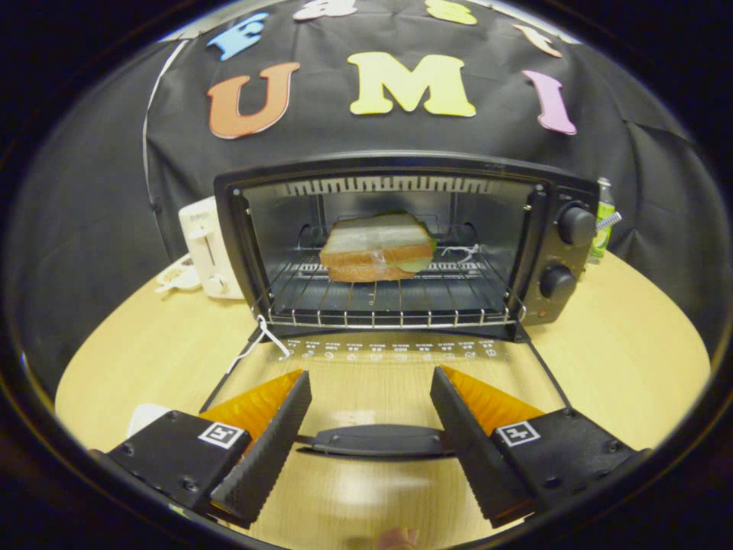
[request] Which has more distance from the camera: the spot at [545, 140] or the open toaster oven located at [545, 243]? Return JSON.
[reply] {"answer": "spot at [545, 140]"}
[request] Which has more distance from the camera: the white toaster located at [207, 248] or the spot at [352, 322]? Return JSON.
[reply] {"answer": "white toaster located at [207, 248]"}
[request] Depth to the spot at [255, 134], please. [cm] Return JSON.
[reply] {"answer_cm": 58.2}
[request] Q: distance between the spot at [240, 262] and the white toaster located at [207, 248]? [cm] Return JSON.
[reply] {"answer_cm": 12.5}
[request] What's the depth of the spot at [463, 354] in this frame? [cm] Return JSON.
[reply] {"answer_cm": 22.1}
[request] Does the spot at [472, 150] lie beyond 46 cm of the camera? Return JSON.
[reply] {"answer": true}
